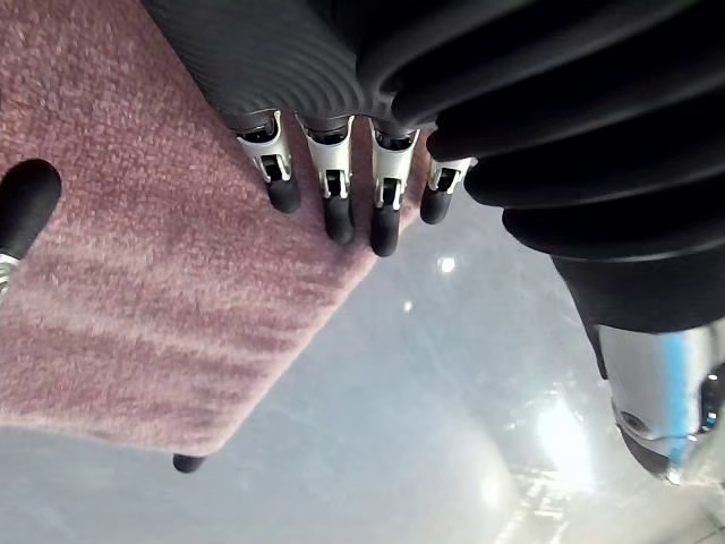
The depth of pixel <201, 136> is 12.2 centimetres.
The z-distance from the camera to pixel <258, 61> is 7.8 centimetres.
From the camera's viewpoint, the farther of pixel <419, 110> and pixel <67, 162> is pixel <67, 162>.
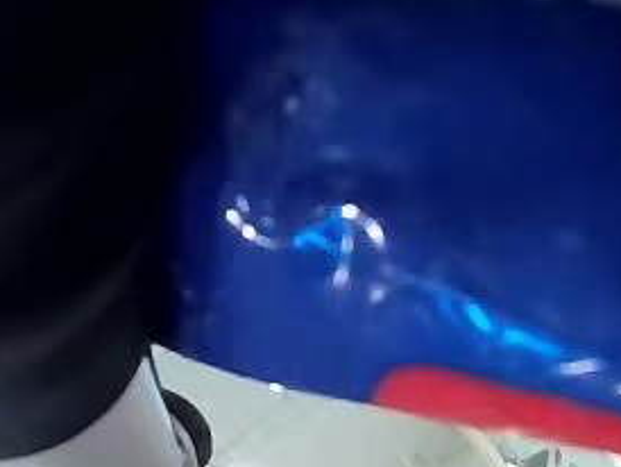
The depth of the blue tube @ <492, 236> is 6.8 centimetres.
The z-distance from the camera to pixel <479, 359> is 6.9 centimetres.
